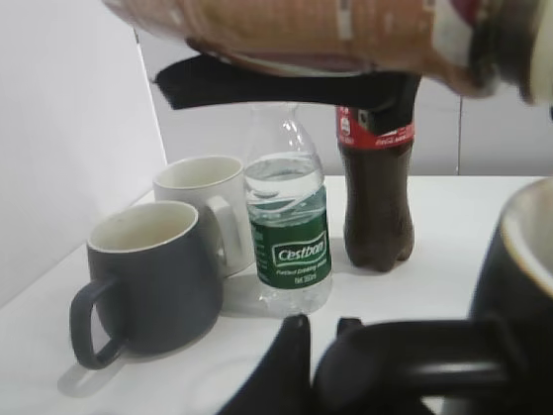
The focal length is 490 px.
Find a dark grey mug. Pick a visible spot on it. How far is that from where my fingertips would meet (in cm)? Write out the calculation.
Where the fingertips would meet: pixel (322, 363), depth: about 12.0 cm
Dark grey mug: pixel (155, 287), depth: about 32.5 cm
Forward = object depth - fingertip depth = 32.5 - 12.0 = 20.5 cm
Right of the fingertips: about -10.6 cm
Down from the fingertips: about 1.0 cm
Straight-line distance = sqrt(forward^2 + right^2 + down^2) = sqrt(20.5^2 + (-10.6)^2 + 1.0^2) = 23.1 cm
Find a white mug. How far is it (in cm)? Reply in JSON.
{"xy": [213, 197], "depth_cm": 40.3}
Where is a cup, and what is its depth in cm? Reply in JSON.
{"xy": [529, 371], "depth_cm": 6.7}
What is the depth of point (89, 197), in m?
0.533
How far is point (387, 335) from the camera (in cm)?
7.3
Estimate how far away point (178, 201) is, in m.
0.400
